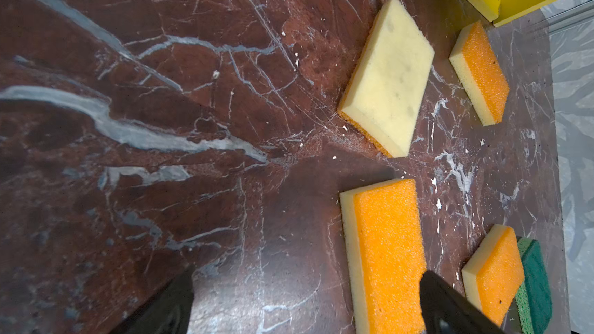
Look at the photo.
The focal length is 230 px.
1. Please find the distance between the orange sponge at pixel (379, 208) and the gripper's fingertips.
99 mm
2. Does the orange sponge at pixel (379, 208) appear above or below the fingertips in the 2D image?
above
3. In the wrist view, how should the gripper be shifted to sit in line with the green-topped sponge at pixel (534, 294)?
right 331 mm, down 231 mm
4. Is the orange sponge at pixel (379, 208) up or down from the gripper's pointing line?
down
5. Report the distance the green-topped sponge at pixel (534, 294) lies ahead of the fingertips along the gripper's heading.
146 mm
